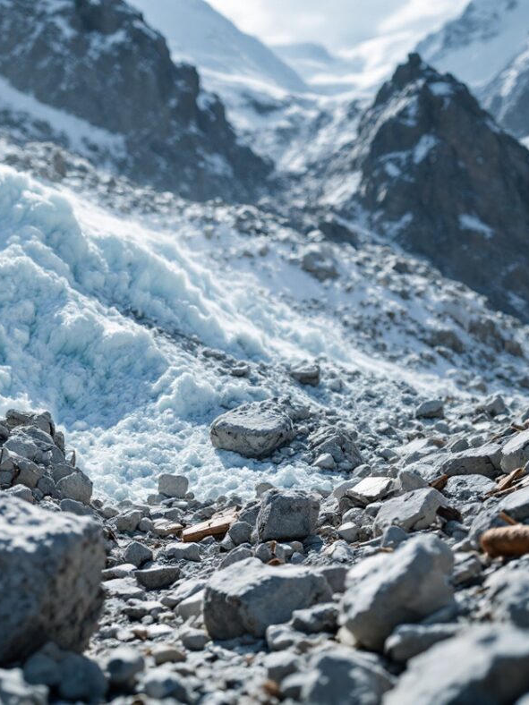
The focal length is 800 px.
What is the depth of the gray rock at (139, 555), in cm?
687.9
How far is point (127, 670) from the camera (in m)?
3.922
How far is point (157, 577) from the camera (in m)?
6.309
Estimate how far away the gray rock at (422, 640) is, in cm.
359.8
